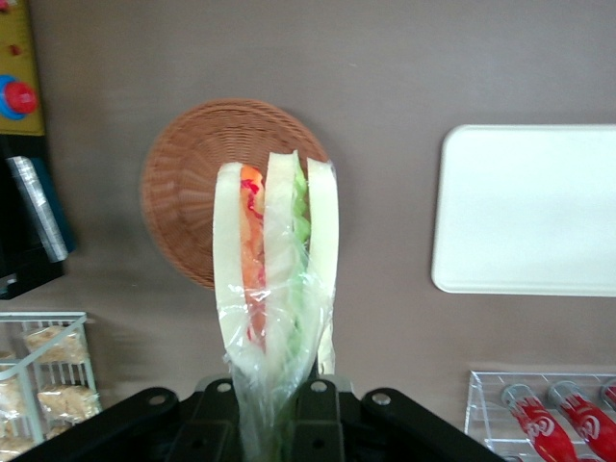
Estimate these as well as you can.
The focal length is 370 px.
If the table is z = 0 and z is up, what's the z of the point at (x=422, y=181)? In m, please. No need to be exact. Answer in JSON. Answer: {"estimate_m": 0.00}
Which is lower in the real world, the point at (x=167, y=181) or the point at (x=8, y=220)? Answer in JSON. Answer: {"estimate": "point at (x=167, y=181)"}
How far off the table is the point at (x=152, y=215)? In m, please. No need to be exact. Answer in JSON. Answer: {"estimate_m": 0.05}
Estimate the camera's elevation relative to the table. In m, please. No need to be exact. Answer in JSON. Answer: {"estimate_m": 0.60}
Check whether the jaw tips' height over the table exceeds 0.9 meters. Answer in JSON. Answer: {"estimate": false}
